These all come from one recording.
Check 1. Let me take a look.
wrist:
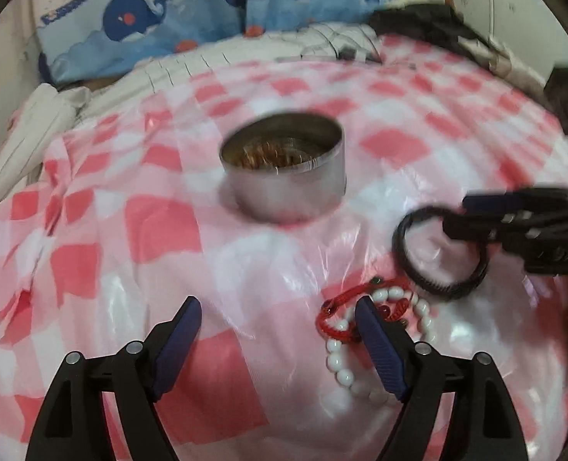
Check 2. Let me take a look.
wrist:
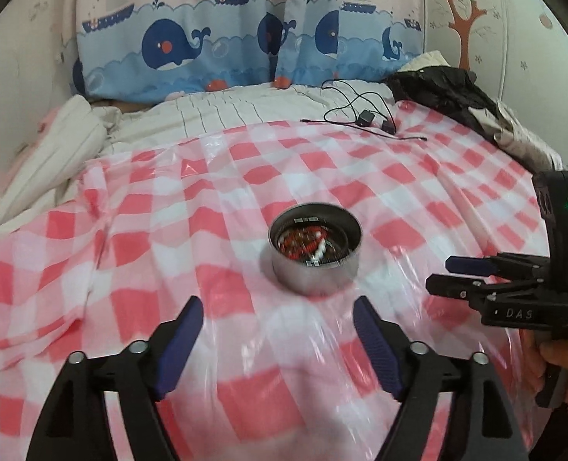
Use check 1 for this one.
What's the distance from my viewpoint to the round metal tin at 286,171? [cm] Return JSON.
{"result_cm": 14.3}

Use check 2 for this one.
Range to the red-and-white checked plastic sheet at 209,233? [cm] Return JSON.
{"result_cm": 26.0}

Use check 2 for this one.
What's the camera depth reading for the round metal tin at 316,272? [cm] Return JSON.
{"result_cm": 21.2}

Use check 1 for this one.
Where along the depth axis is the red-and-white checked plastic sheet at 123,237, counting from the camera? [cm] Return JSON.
{"result_cm": 12.8}

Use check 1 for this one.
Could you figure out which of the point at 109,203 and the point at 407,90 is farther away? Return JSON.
{"result": "point at 407,90"}

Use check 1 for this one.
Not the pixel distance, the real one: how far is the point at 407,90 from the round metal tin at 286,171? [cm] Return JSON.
{"result_cm": 30.0}

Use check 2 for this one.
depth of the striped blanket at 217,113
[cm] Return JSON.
{"result_cm": 64.6}

